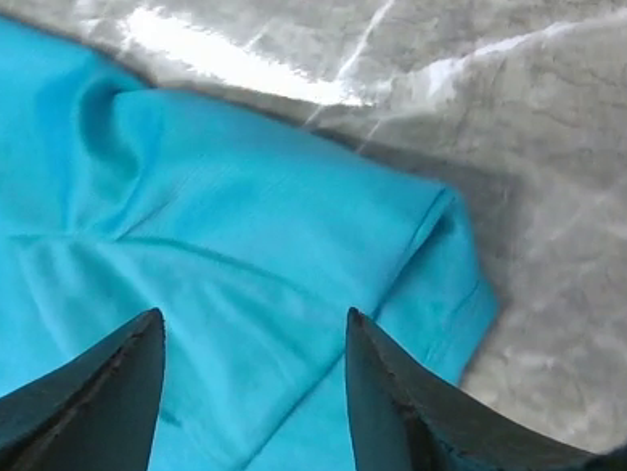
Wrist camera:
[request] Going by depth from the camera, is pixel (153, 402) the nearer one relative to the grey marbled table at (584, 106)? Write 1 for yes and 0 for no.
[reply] 1
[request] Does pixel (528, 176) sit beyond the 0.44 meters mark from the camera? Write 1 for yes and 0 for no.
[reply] 0
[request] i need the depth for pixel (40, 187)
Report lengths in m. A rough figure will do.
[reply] 0.28 meters
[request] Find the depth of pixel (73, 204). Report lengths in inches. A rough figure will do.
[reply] 10 inches
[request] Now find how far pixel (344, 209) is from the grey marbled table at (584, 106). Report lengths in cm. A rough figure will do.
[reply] 8 centimeters
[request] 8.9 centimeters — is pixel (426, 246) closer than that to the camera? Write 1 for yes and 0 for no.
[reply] 0
